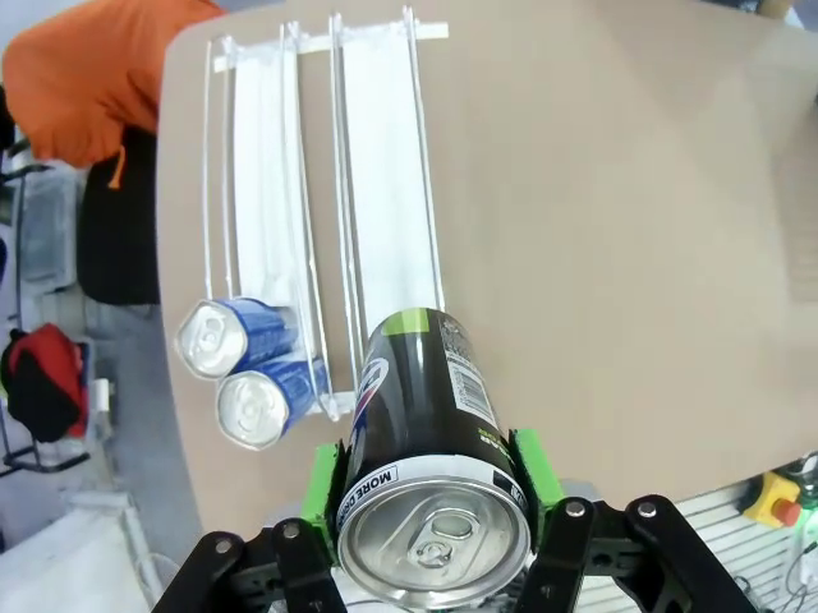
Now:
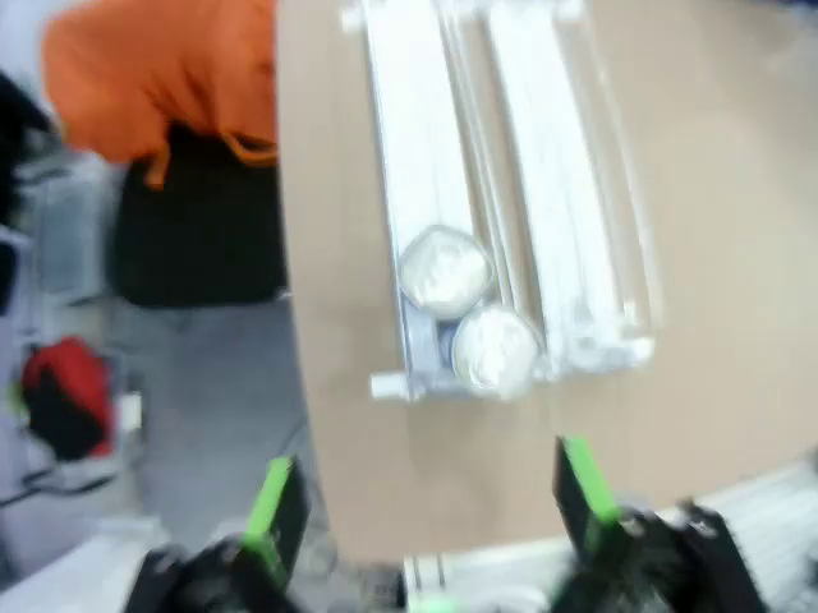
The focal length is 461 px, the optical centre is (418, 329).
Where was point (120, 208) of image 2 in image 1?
[82, 210]
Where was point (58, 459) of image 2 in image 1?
[36, 438]
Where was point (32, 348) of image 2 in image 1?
[11, 334]
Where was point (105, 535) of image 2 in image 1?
[80, 509]
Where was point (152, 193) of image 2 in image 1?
[110, 195]
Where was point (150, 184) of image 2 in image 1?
[108, 185]
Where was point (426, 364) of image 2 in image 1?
hidden
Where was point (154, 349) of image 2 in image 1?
[123, 335]
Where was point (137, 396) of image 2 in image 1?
[105, 380]
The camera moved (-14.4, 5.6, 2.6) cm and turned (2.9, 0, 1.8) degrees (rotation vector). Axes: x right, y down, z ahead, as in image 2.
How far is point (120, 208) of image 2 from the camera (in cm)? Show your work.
Same point in image 1: (82, 210)
Lens distortion: too large to triangulate
Depth by eye ≈ 87.9 cm
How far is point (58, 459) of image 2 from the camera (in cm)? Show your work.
Same point in image 1: (36, 438)
Lens distortion: too large to triangulate
Depth by eye ≈ 105.5 cm
